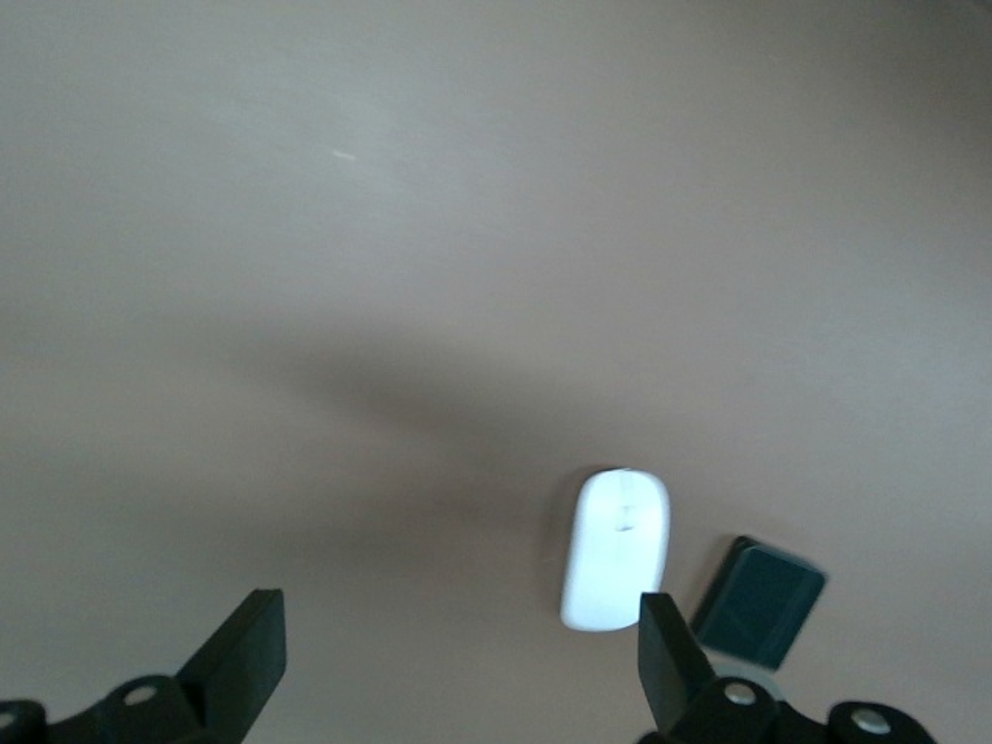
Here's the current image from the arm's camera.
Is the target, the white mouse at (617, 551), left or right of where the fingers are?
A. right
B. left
A
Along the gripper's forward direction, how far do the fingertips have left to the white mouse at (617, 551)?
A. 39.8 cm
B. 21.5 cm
B
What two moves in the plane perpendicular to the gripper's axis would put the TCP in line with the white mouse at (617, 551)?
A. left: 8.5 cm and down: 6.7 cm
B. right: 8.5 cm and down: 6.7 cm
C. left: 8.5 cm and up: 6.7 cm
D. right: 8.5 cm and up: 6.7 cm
B
